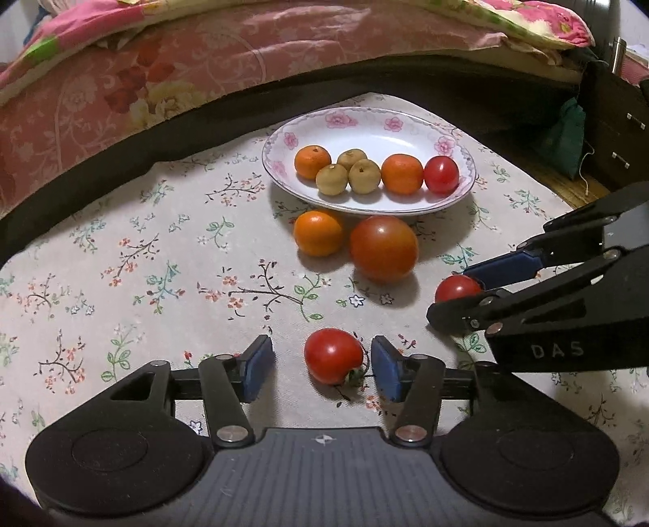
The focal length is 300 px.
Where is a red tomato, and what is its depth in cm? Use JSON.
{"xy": [332, 352], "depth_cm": 13.7}
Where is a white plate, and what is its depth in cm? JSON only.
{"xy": [381, 132], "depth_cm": 29.7}
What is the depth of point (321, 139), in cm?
29.0
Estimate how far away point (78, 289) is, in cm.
19.2
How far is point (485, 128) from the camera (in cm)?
58.1
